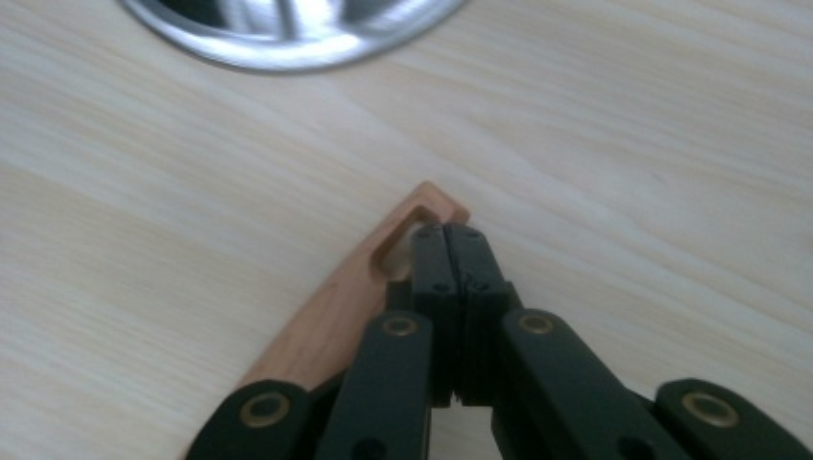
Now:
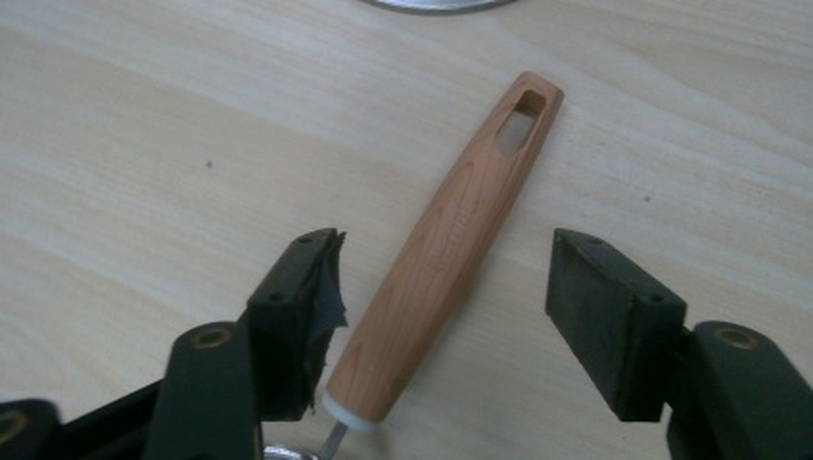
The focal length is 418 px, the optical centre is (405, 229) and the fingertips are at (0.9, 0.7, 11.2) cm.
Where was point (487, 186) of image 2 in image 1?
[349, 315]
